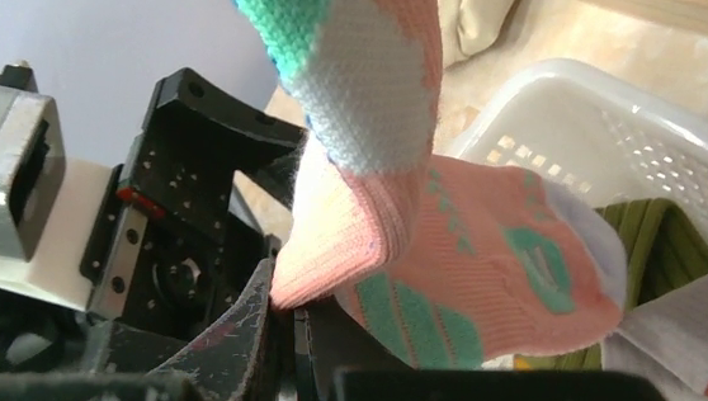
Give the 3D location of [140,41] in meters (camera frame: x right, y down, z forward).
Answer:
(-0.266, -0.198, 0.657)

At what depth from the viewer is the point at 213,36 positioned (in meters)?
0.70

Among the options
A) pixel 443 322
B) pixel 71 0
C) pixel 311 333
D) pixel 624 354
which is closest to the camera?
pixel 311 333

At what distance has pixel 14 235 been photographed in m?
0.16

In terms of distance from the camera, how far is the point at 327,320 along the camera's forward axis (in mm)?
99

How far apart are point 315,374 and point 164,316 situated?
147 millimetres

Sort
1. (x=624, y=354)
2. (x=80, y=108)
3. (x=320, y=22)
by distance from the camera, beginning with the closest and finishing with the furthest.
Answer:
1. (x=320, y=22)
2. (x=624, y=354)
3. (x=80, y=108)

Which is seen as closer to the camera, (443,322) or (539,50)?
(443,322)

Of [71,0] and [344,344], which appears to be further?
[71,0]

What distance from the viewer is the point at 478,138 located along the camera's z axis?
313mm

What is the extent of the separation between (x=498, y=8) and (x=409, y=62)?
1.234ft

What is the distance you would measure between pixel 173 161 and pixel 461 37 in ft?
0.97

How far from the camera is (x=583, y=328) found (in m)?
0.20

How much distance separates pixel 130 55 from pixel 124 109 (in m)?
0.07

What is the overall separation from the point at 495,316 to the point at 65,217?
0.15 meters

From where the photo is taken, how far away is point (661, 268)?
0.31 metres

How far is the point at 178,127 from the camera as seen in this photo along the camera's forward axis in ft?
0.73

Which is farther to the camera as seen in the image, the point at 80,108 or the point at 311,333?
the point at 80,108

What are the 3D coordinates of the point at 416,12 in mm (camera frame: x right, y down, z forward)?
(10, -29, 86)

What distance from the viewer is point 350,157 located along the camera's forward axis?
90mm

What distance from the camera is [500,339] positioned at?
165 millimetres

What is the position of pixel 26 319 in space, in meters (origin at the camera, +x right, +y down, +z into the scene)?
(-0.136, 0.049, 0.216)

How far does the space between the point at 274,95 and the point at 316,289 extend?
0.63 metres
